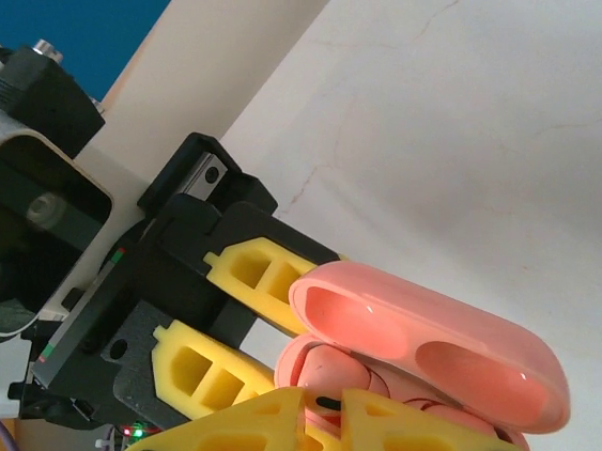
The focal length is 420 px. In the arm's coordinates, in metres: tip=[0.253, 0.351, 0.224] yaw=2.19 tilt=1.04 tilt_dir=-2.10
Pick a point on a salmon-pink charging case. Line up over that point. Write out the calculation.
Salmon-pink charging case: at (418, 339)
Spot straight below the gripper: (323, 407)
Error right in the image ≈ 0.026 m
Error up in the image ≈ 0.010 m
Image right, in the arm's axes = (cos(yaw), sin(yaw)) = (cos(2.19), sin(2.19)) = (-0.580, 0.814)
Image up, in the arm's axes = (-sin(yaw), cos(yaw)) = (-0.814, -0.580)
Move = error right × image right + error up × image up = 0.026 × (-0.580, 0.814) + 0.010 × (-0.814, -0.580) = (-0.023, 0.015) m
Target = tip + move = (0.253, 0.351) + (-0.023, 0.015) = (0.230, 0.366) m
Length of the move = √((-0.023)² + 0.015²) = 0.027 m
Lined up before the move (within 0.02 m)? 0.027 ≥ 0.02, so no
